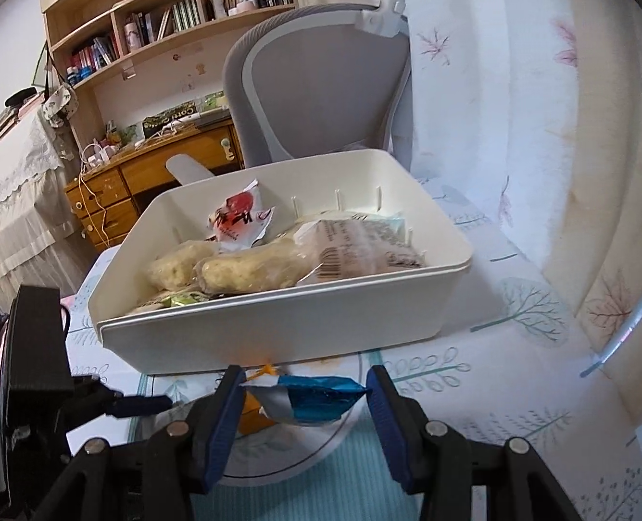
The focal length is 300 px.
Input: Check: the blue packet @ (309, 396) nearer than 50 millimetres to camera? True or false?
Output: False.
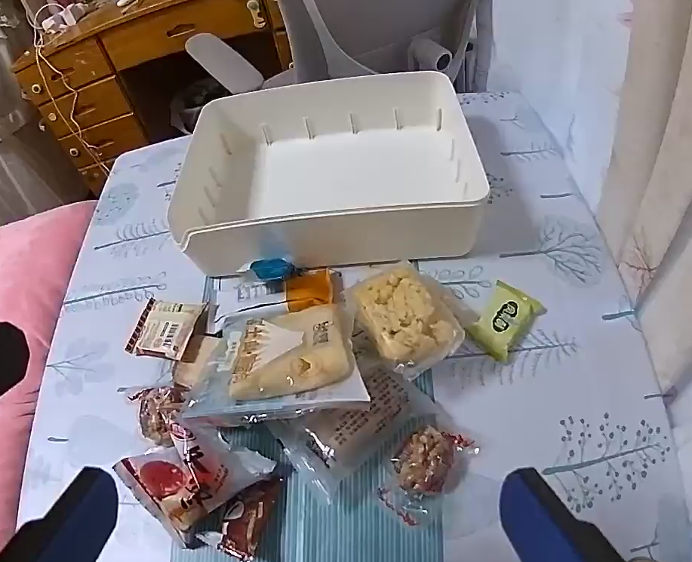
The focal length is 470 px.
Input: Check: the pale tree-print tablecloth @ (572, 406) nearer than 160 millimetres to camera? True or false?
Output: False.
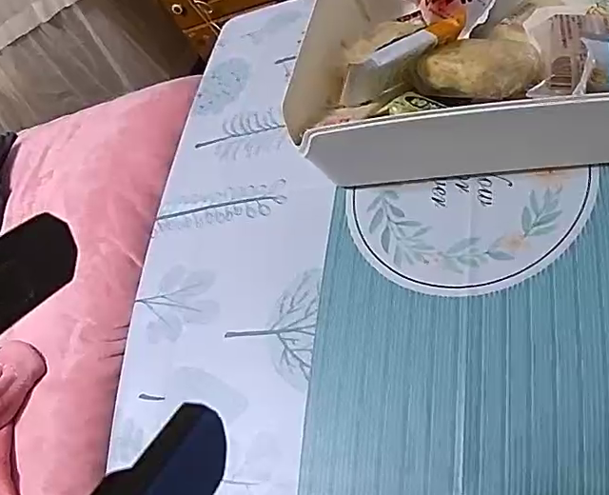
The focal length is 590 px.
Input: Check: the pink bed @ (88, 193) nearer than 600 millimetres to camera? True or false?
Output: False.
